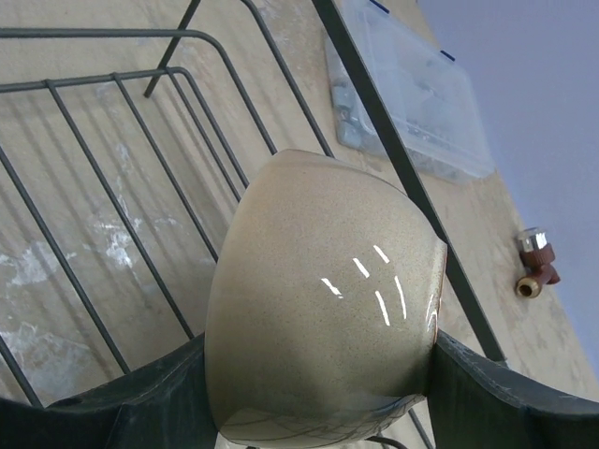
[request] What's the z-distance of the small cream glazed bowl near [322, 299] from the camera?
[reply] about 10.7 centimetres
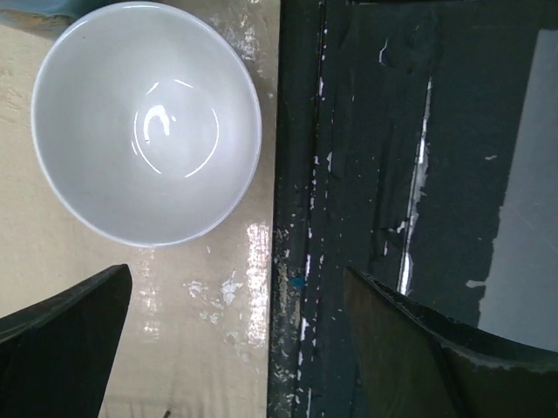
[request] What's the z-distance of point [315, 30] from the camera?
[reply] about 21.9 centimetres
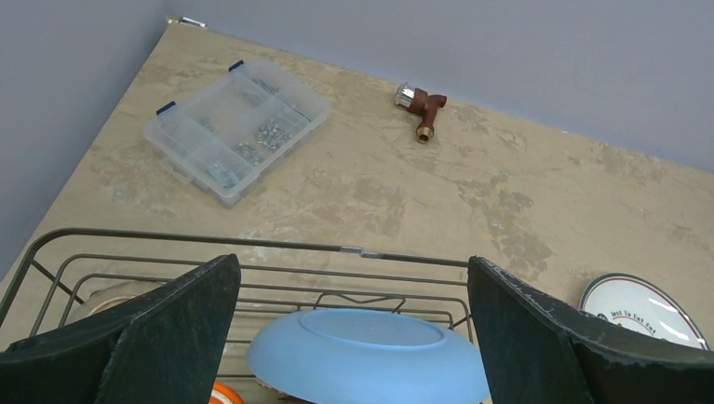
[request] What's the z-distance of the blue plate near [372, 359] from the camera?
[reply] about 26.1 centimetres
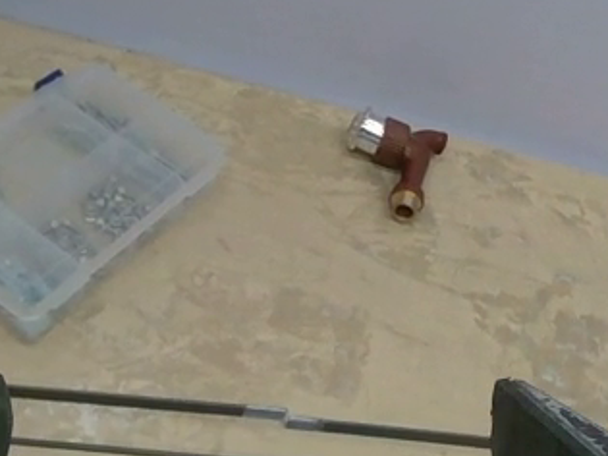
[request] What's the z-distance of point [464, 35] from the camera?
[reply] about 70.0 centimetres
